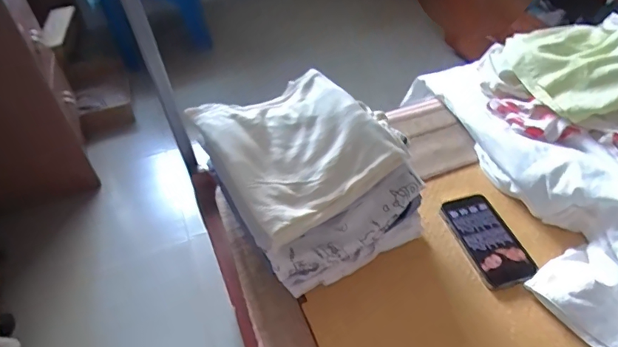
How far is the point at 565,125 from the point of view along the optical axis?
2.103ft

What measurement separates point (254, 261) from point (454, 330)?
0.27 metres

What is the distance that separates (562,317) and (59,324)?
1239mm

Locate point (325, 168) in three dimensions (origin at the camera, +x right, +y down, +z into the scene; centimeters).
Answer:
(2.1, -0.6, 56.1)

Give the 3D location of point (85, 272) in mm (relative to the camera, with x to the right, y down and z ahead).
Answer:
(-637, 283, 1291)

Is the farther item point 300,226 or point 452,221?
point 452,221

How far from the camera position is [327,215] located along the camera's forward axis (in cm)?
54.1

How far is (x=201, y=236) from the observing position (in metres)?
1.26

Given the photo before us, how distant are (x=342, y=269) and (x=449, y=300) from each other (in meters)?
0.14

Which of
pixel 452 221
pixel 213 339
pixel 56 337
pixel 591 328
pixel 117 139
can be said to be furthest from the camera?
pixel 117 139

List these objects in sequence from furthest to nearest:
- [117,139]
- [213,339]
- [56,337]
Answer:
[117,139]
[56,337]
[213,339]

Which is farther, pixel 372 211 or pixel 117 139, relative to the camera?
pixel 117 139

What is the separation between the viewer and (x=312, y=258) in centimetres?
53.8

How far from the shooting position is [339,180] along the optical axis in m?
0.55

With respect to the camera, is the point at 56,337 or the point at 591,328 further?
the point at 56,337

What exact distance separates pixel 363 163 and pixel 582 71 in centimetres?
35.1

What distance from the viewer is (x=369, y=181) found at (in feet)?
1.80

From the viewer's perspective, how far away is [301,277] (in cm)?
57.7

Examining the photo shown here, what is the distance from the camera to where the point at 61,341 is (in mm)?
1230

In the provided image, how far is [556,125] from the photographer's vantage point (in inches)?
25.36

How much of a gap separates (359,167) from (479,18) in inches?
49.91

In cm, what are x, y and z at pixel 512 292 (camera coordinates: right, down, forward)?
(25.7, 15.1, 57.1)

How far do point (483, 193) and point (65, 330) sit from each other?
45.65 inches
